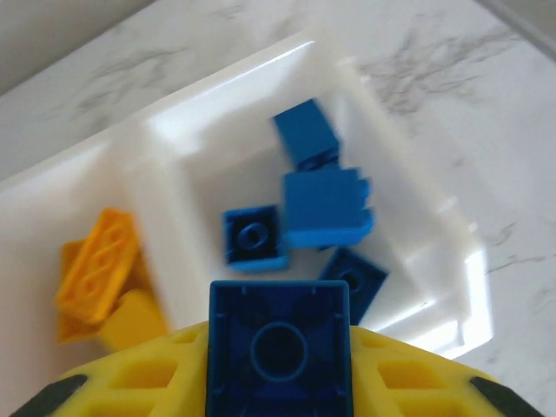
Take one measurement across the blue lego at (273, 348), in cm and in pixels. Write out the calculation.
Real size ≈ 3.1 cm
Opposite edges: (208, 348), (349, 348)
Size in pixels = 349 - 208 = 141 px
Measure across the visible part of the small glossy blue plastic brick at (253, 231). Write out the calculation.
Real size ≈ 3.6 cm
Opposite edges: (250, 207), (258, 271)
Size in pixels = √((258 - 250)² + (271 - 207)²) = 64 px
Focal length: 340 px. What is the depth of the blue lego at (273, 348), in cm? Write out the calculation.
Depth = focal length · real size / size in pixels = 340 · 3.1 / 141 = 7.5 cm
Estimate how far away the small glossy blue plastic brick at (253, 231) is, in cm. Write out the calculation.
Depth = focal length · real size / size in pixels = 340 · 3.6 / 64 = 19.1 cm
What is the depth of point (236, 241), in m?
0.191
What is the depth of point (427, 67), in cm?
25.6
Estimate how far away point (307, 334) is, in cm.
7.6
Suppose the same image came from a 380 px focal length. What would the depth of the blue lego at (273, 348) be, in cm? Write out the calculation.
Depth = focal length · real size / size in pixels = 380 · 3.1 / 141 = 8.4 cm
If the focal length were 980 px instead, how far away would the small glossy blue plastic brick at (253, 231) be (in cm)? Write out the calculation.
Depth = focal length · real size / size in pixels = 980 · 3.6 / 64 = 55.1 cm
